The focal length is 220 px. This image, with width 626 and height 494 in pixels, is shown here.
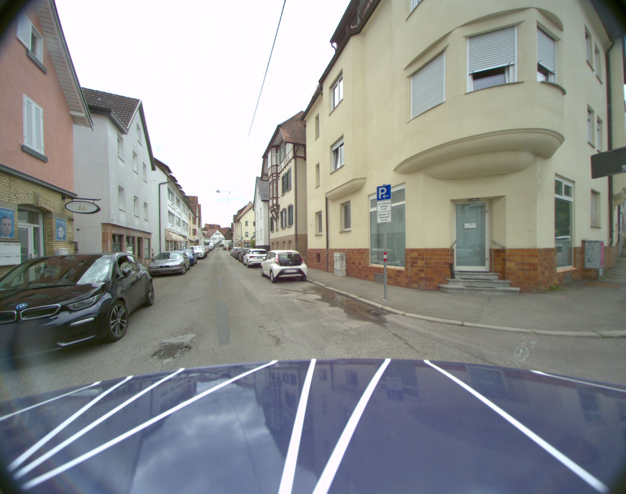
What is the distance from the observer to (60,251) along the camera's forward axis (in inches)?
339

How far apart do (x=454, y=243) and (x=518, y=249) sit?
1.46 meters

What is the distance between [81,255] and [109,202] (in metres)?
3.07

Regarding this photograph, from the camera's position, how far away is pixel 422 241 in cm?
666

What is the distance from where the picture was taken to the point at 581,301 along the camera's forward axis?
5.65 meters

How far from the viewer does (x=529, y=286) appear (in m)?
5.81

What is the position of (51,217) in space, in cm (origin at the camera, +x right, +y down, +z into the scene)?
(-979, -119, 820)

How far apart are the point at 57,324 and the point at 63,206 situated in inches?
350

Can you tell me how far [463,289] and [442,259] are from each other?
3.23 ft

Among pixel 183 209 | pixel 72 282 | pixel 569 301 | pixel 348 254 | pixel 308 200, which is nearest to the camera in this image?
pixel 72 282

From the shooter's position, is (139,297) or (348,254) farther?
(348,254)

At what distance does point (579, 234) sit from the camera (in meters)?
7.76

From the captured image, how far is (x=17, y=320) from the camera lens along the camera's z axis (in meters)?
2.97

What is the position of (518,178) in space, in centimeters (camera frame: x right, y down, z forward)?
(543, -189, 585)

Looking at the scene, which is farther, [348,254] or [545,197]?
[348,254]

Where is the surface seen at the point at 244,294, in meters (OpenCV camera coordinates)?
(-2.55, 1.66, 8.06)

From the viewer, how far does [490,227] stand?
21.1ft

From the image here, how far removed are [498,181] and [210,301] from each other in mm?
9061

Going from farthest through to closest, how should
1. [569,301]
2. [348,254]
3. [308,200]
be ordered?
[308,200] > [348,254] > [569,301]

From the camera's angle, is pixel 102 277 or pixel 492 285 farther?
pixel 492 285

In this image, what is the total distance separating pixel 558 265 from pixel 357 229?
280 inches

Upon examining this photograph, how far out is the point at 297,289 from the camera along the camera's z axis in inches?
356

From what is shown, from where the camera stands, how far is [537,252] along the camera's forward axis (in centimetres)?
577
